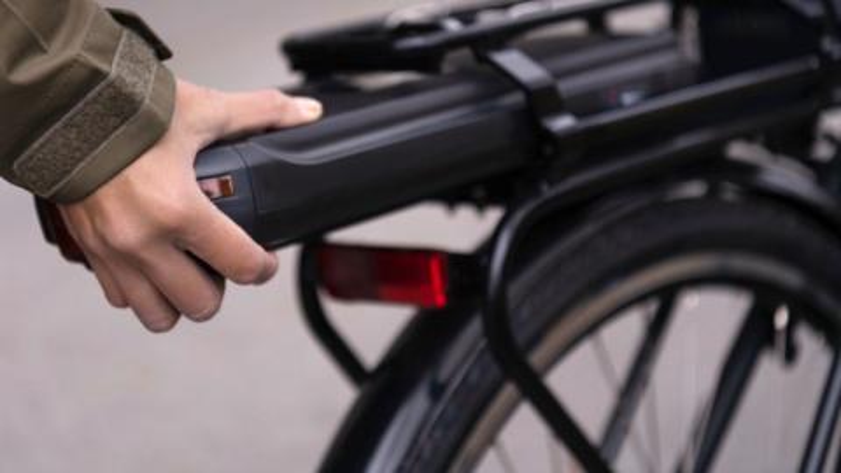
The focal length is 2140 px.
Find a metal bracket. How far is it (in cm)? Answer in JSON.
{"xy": [325, 321], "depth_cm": 151.8}
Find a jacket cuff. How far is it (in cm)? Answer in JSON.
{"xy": [104, 127], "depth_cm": 119.8}
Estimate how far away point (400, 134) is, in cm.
134.7
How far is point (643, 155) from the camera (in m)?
1.467
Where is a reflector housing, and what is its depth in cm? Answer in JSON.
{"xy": [386, 275], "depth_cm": 145.4}
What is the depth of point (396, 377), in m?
1.438
